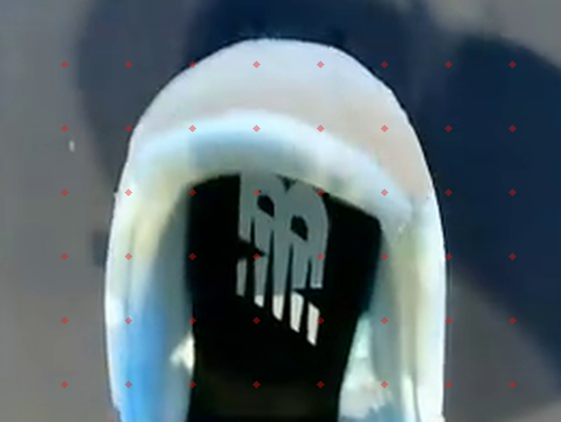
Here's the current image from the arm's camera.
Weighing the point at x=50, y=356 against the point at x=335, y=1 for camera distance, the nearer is the point at x=335, y=1.
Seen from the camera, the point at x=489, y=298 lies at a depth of 18.7 centimetres.
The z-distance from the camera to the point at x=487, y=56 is 17.1 centimetres.
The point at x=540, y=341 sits 18.9 centimetres from the camera.
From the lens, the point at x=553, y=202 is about 17.9 centimetres away.
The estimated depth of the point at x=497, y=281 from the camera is 18.5 centimetres.
